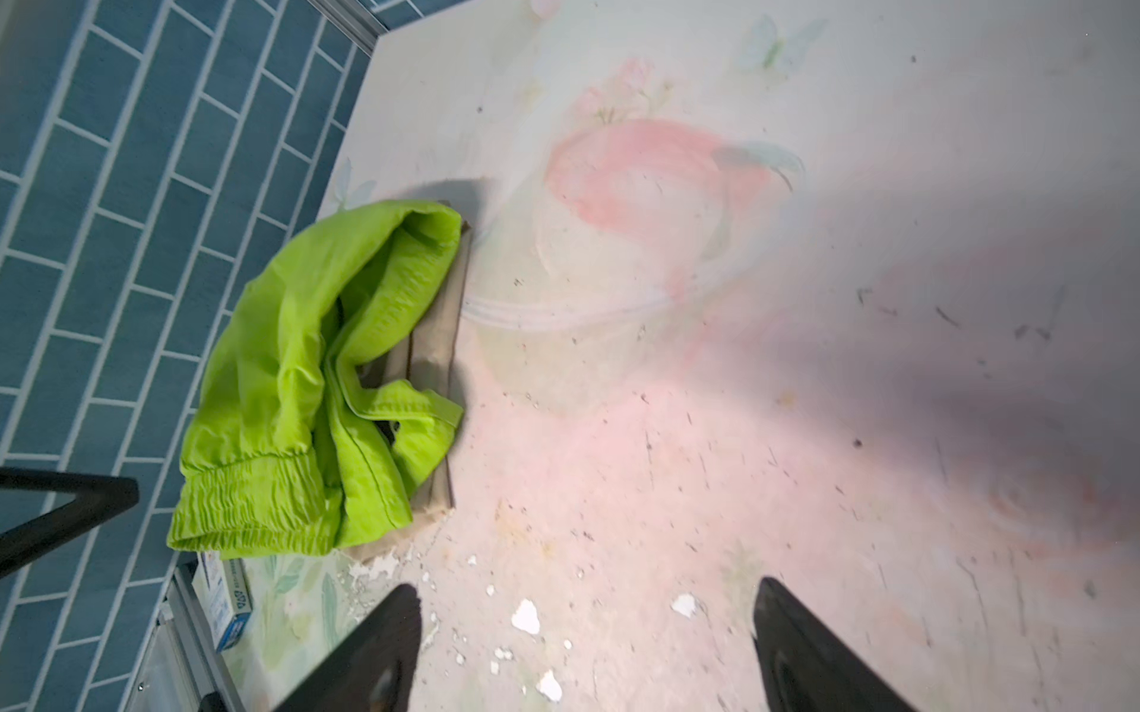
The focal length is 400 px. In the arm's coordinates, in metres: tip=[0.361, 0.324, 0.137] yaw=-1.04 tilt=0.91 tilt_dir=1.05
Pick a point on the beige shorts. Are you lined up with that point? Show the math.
Beige shorts: pixel (435, 345)
Where the gripper would land if lowered vertically: (712, 546)
Offset right in the picture ≈ -0.200 m
Offset up in the picture ≈ 0.130 m
Picture right, in the arm's axes = (cos(yaw), sin(yaw)) = (cos(-1.04), sin(-1.04)) = (0.506, -0.862)
Picture up, in the arm's axes = (-sin(yaw), cos(yaw)) = (0.862, 0.506)
Move = offset right × picture right + offset up × picture up = -0.200 × (0.506, -0.862) + 0.130 × (0.862, 0.506) = (0.011, 0.238) m
Goal = tip + move = (0.361, 0.324) + (0.011, 0.238) = (0.372, 0.562) m
Length of the move = √(0.011² + 0.238²) = 0.238 m
Lined up (within 0.02 m)? 0.238 ≥ 0.02, so no
